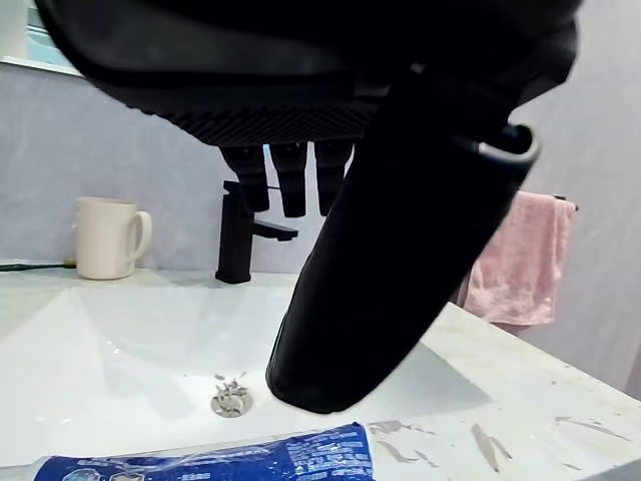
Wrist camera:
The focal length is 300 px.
Looking at this photo, is pixel [608, 132] or pixel [147, 339] farther from where the picture was taken? -> Pixel [608, 132].
Estimate the distance between the camera and pixel [129, 423]. Use millimetres. No need to be exact. -> 348 millimeters from the camera.
Tell me how far it is between pixel [52, 403] and pixel [608, 132]. Use millimetres. No need to be exact. -> It comes to 1293 millimeters.
How far off is pixel [147, 339] from pixel [129, 423], in millimetres? No need to be exact. -> About 122 millimeters apart.
Please identify which of pixel [190, 452] and pixel [193, 152] is nearest the camera. -> That would be pixel [190, 452].
Between pixel [190, 452] and pixel [193, 152], how far is it, in millimetres? No need to be exact. -> Just about 486 millimeters.
From the viewpoint of this shot, is pixel [52, 403] under 200 millimeters away? -> No.
